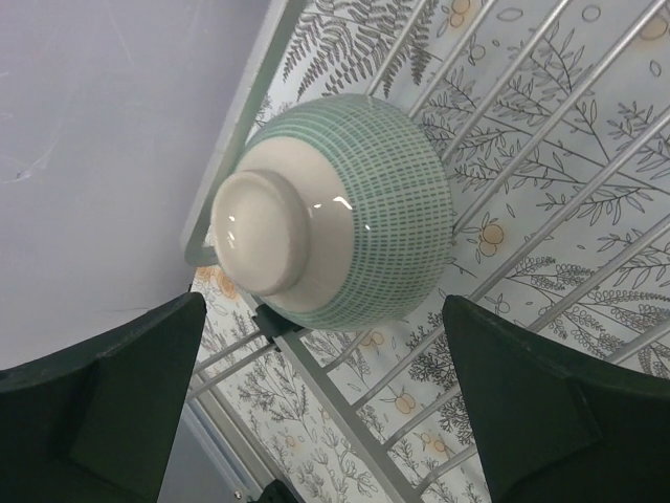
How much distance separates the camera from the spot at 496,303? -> 20.5 cm
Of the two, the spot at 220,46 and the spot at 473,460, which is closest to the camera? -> The spot at 473,460
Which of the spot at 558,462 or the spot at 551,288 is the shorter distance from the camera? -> The spot at 558,462
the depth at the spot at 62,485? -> 7.4 cm
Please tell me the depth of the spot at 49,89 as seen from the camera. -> 23.9 cm
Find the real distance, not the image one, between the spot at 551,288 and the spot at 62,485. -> 19.1 cm
